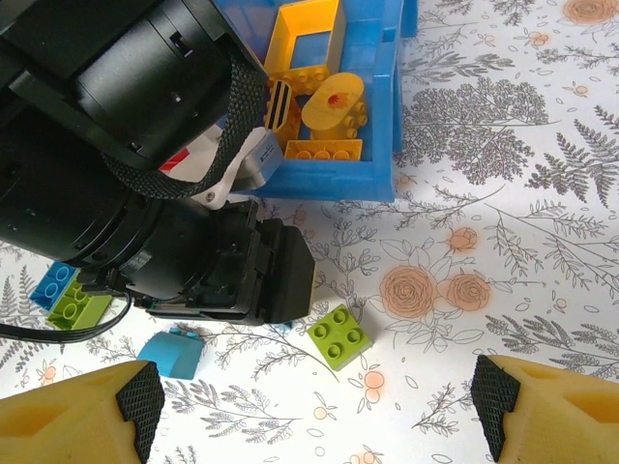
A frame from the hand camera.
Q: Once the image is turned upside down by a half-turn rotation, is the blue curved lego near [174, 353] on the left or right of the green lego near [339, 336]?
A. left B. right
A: B
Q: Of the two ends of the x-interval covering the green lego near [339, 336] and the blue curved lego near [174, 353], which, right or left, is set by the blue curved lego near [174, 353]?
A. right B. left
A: B
